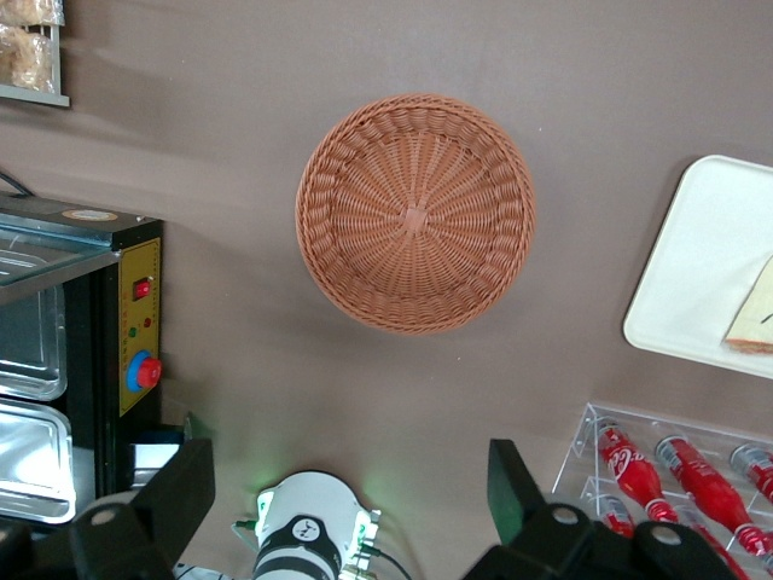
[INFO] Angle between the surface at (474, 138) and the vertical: 35°
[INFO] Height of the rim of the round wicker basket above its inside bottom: 45 mm
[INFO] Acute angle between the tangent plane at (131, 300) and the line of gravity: 1°
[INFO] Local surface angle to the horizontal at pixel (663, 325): 1°
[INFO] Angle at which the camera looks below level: 73°
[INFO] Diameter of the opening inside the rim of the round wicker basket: 275 mm
